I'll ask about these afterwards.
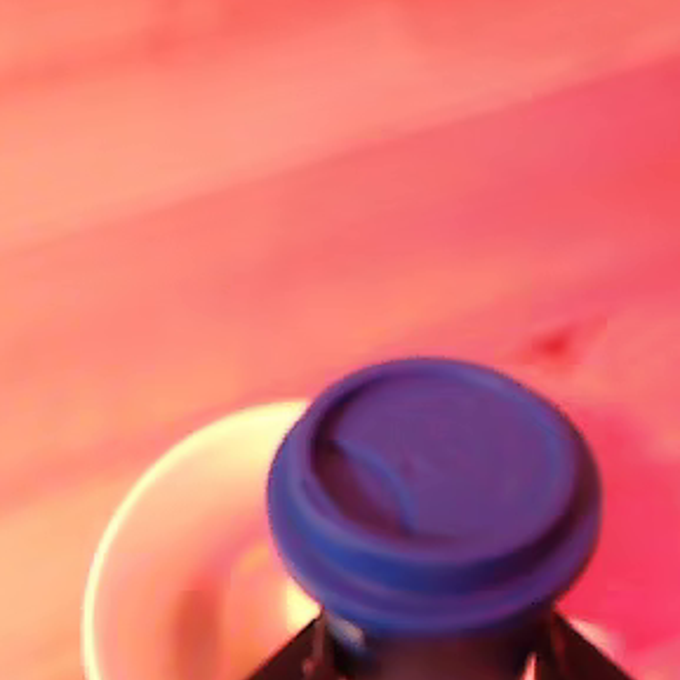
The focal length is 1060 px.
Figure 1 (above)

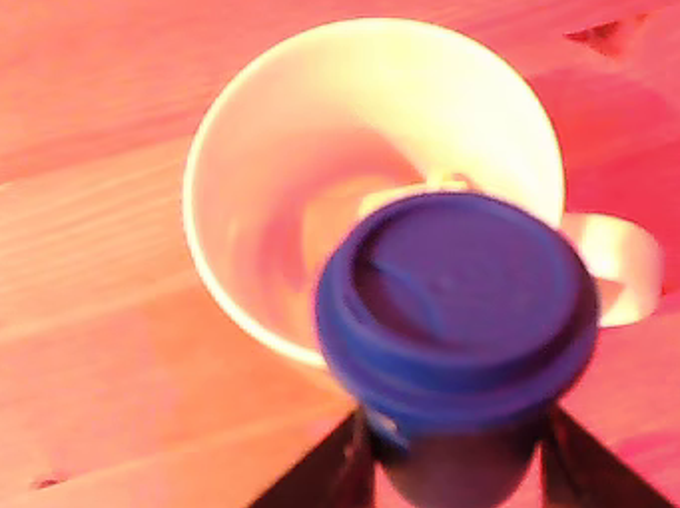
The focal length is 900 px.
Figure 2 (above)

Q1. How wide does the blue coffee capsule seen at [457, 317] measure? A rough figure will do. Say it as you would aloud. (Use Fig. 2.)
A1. Twenty-eight millimetres

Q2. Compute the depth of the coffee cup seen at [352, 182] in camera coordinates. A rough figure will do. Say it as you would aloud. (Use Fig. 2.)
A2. Two hundred fifty-seven millimetres

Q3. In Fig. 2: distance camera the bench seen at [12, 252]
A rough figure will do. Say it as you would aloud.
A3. Two hundred sixty-seven millimetres

